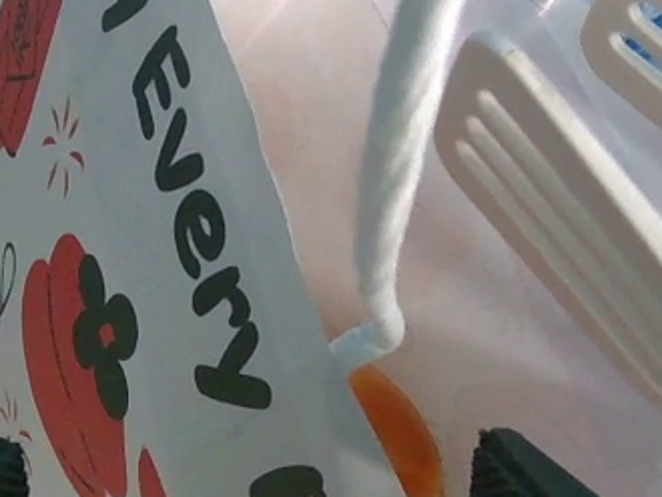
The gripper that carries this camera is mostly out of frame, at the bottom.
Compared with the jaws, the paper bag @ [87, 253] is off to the left.
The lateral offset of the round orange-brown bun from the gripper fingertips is 4 cm right.
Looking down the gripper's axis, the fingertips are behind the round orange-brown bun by 9 cm.
